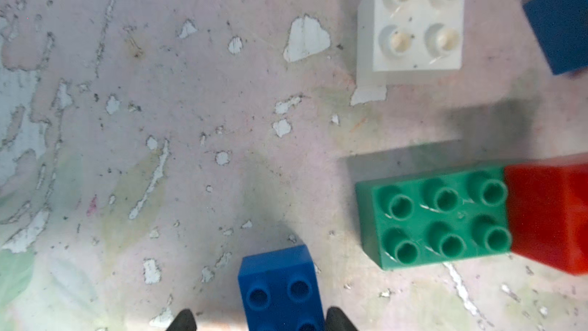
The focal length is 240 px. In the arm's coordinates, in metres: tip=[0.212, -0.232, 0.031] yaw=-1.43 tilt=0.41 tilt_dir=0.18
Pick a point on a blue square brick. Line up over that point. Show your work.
Blue square brick: pixel (279, 298)
Where the gripper would land: (260, 312)
Gap right in the image ≈ 0.007 m
Gap up in the image ≈ 0.006 m
Image right, in the arm's axes = (cos(yaw), sin(yaw)) = (cos(-1.43), sin(-1.43)) = (0.140, -0.990)
Image up, in the arm's axes = (-sin(yaw), cos(yaw)) = (0.990, 0.140)
Move = gap right × image right + gap up × image up = 0.007 × (0.140, -0.990) + 0.006 × (0.990, 0.140) = (0.007, -0.006) m
Goal = tip + move = (0.212, -0.232) + (0.007, -0.006) = (0.219, -0.238) m
Distance to move = √(0.007² + (-0.006)²) = 0.009 m
Lined up before the move (within 0.02 m)? 0.009 < 0.02, so yes
